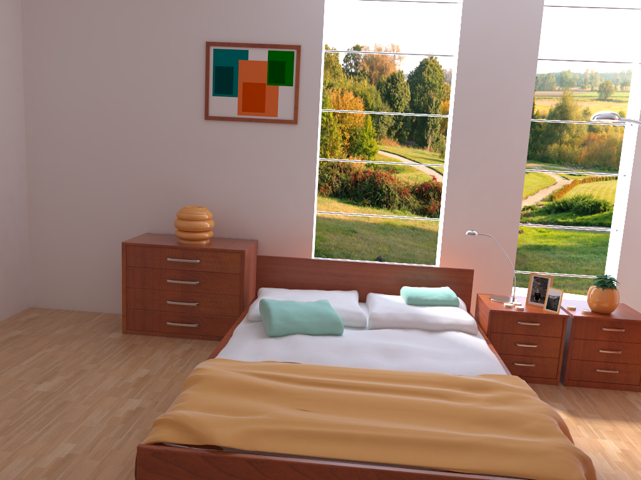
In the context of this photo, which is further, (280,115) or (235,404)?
(280,115)

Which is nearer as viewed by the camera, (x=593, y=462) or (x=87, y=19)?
(x=593, y=462)

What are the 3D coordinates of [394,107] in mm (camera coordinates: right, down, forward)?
(768, -1370, 5746)

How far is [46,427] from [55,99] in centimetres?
241

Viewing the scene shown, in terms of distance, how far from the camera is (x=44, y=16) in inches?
150

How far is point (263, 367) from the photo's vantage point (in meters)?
2.40

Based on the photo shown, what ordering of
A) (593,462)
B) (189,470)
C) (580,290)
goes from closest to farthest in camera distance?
(189,470) → (593,462) → (580,290)

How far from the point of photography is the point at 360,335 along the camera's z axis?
295cm

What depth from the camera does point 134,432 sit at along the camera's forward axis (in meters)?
2.45

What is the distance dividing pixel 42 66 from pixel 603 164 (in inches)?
194

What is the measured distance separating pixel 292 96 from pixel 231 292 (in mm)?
1379

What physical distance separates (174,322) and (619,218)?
3.08 m

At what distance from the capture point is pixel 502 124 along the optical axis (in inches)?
145

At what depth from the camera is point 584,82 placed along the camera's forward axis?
532cm

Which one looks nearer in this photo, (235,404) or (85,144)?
(235,404)

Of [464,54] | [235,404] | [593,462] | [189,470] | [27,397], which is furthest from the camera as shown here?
[464,54]

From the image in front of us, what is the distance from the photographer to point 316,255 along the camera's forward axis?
19.7 feet

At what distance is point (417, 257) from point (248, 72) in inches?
118

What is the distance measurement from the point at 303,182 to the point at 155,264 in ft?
3.72

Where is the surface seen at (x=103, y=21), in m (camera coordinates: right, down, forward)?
(-1.48, -1.49, 3.78)

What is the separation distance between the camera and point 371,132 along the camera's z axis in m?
5.79

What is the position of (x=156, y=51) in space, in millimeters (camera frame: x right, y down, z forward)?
(-1116, -1287, 3786)

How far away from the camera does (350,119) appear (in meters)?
5.77
